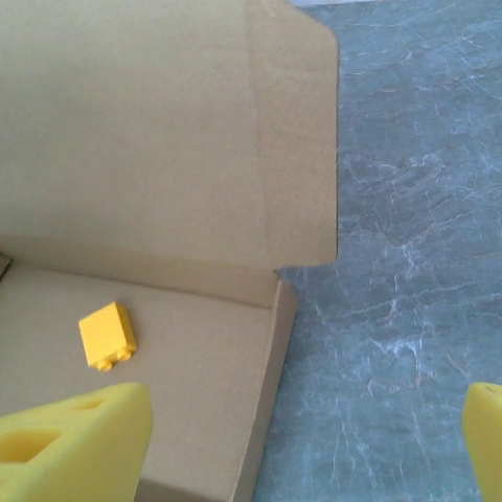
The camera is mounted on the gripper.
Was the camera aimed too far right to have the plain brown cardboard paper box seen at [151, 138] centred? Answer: yes
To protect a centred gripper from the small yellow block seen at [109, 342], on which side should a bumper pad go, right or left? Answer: left
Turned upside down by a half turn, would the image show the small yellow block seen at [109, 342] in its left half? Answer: no
